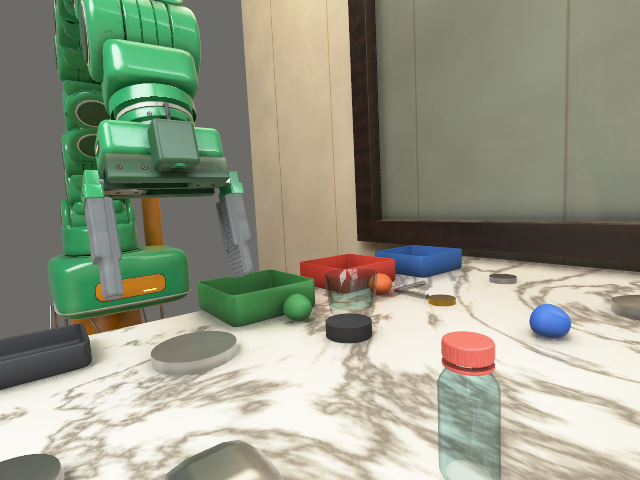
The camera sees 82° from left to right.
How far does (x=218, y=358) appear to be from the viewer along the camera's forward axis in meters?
0.292

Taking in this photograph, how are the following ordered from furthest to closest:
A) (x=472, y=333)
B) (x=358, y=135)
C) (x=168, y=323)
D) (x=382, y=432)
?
(x=358, y=135)
(x=168, y=323)
(x=382, y=432)
(x=472, y=333)

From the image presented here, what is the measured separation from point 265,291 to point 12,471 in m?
0.251

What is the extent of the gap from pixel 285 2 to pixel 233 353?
4.052ft

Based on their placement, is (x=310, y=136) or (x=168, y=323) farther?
(x=310, y=136)

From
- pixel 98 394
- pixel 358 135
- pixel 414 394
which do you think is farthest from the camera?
pixel 358 135

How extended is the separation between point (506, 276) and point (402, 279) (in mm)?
148

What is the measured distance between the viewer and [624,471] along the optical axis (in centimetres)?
16.4

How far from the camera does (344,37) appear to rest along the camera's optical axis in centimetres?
98.9

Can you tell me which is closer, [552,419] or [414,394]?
[552,419]

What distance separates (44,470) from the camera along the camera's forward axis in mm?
167

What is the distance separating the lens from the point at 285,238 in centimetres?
133.3

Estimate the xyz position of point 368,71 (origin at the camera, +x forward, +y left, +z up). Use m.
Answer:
(0.892, -0.119, 0.412)

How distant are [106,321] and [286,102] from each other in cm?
85.9

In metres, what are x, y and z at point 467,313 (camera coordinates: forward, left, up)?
(0.394, -0.159, -0.079)

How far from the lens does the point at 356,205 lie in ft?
3.174

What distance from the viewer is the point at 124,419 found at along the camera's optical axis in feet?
0.738

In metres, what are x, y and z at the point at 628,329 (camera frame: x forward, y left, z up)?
(0.328, -0.277, -0.080)

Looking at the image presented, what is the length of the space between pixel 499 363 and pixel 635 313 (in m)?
0.186

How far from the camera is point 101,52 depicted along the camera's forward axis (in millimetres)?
293

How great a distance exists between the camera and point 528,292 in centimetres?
46.5

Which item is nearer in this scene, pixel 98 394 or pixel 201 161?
pixel 98 394

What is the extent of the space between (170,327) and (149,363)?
9.4 centimetres
